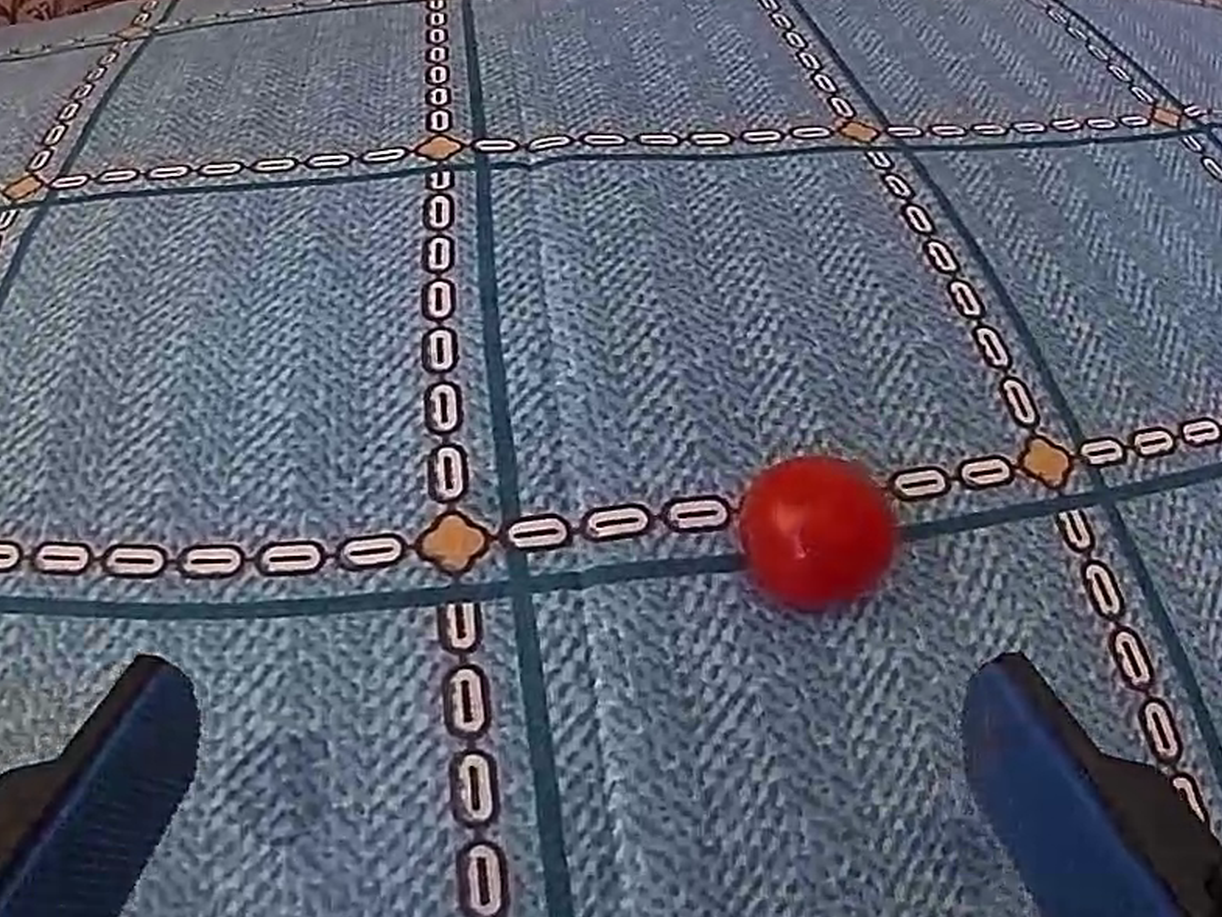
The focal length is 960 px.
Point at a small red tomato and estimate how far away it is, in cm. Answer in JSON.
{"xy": [811, 520], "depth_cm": 15.9}
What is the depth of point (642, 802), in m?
0.145
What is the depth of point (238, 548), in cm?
17.6
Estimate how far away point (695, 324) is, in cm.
21.4
